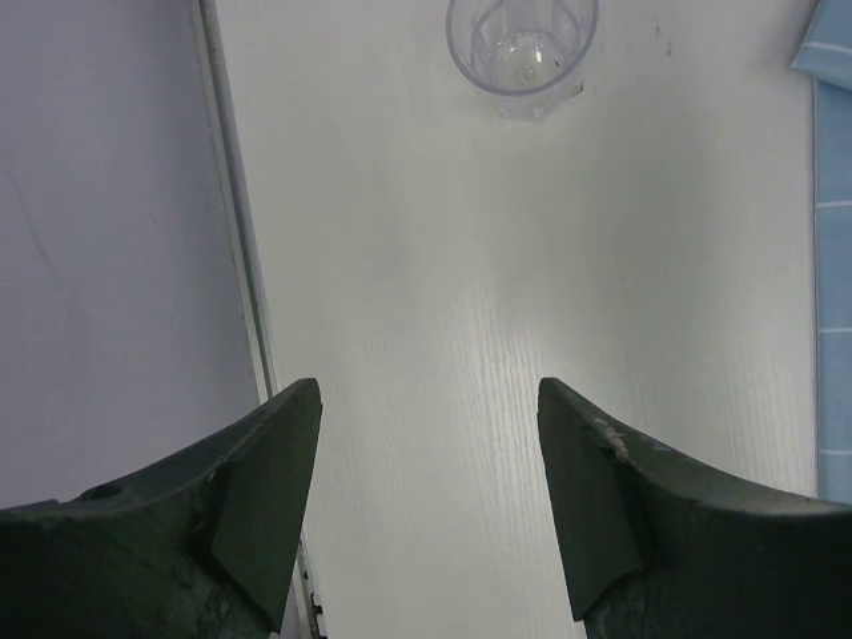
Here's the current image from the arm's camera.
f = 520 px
Input: Looking at the image, is the light-blue cloth at (823, 59) situated on the gripper's left or right?
Output: right
Input: Suppose you drive the end effector forward by 200 millimeters. Would you still come up short of the light-blue cloth at (823, 59)? (yes/no)
Output: yes
